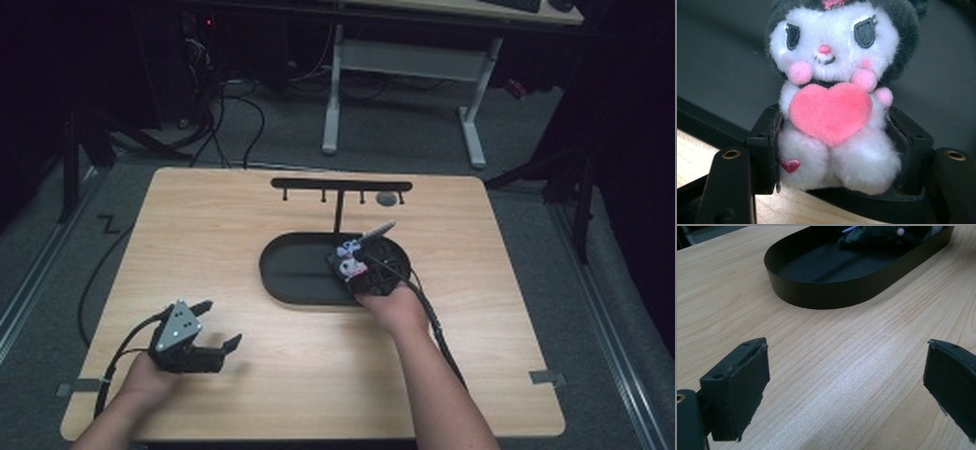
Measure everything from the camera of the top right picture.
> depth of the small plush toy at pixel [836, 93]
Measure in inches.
3.0 inches.
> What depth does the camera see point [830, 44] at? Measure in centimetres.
7.6 centimetres.
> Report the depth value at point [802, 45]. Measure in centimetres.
7.8 centimetres.
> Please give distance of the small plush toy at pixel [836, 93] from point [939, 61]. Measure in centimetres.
9.5 centimetres.
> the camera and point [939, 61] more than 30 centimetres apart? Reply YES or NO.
NO.
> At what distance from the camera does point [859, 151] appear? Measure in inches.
3.0 inches.
